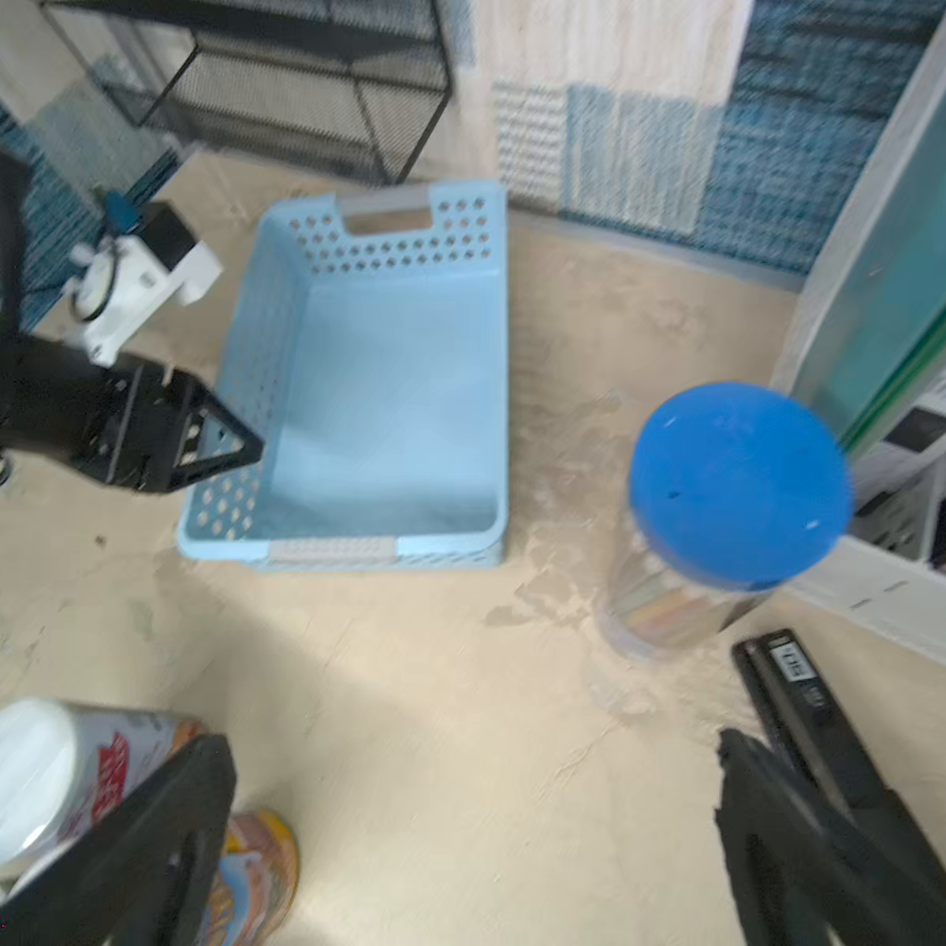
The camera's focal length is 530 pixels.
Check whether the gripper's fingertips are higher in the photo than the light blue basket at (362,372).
no
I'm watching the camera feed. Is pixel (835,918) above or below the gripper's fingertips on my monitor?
below
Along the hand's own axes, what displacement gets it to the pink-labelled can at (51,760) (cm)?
left: 20.2 cm, down: 14.1 cm and forward: 10.4 cm
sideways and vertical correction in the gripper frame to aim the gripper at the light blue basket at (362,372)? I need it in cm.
left: 10.2 cm and down: 5.3 cm
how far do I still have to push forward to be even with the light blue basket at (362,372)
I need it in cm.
about 40.2 cm
